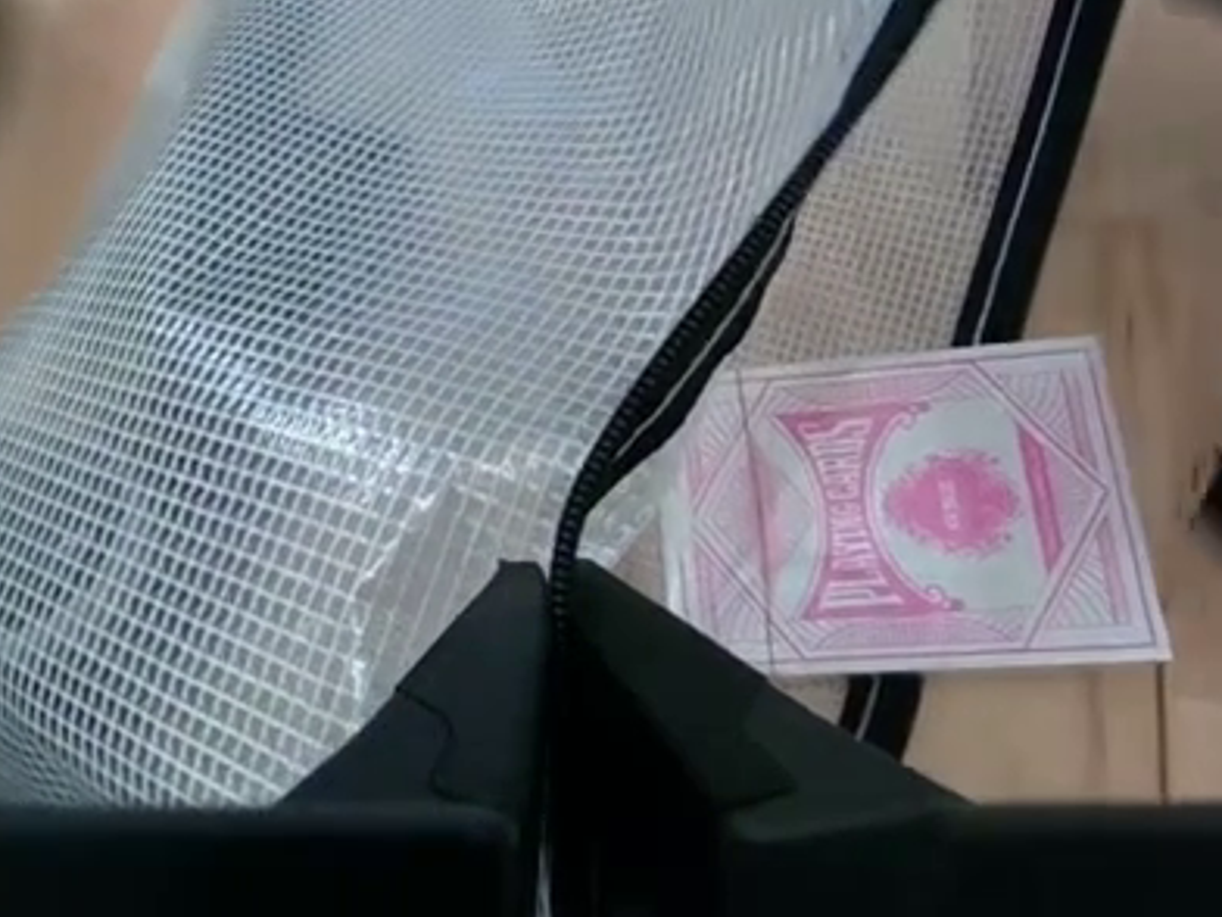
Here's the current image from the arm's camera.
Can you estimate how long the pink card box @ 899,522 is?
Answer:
Estimated 9.8 centimetres.
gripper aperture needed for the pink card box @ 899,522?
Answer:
7.0 centimetres wide.
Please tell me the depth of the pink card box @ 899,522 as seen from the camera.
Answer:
22.1 centimetres from the camera.
